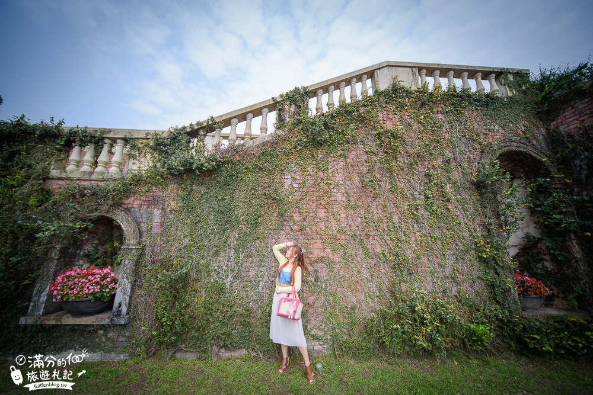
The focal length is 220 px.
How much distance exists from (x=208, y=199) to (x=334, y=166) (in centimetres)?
282

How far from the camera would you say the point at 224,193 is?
15.1ft

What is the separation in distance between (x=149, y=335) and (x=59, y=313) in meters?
1.97

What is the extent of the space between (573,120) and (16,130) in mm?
12470

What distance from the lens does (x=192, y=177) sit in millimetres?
4668

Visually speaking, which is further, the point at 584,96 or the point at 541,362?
the point at 584,96

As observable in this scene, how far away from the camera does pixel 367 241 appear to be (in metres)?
4.56

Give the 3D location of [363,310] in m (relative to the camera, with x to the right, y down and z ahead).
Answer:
(1.32, 2.23, 4.29)

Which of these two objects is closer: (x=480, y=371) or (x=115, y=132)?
(x=480, y=371)

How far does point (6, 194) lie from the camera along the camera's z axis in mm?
4234

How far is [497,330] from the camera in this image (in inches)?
171

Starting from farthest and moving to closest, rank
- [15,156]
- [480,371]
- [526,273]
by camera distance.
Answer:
[526,273]
[15,156]
[480,371]

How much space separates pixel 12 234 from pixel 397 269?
746 cm

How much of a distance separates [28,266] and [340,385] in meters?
6.06

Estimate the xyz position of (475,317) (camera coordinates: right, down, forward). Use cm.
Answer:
(356, 239, 430)

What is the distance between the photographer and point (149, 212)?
15.0 feet

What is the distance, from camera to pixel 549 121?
550 cm

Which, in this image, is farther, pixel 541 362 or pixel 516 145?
pixel 516 145

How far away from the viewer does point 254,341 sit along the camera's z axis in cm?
408

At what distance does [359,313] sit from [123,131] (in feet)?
21.3

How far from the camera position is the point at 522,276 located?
510 centimetres

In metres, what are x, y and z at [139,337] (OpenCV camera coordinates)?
(-2.95, 2.63, 4.08)

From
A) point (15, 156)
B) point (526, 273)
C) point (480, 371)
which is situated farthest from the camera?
point (526, 273)
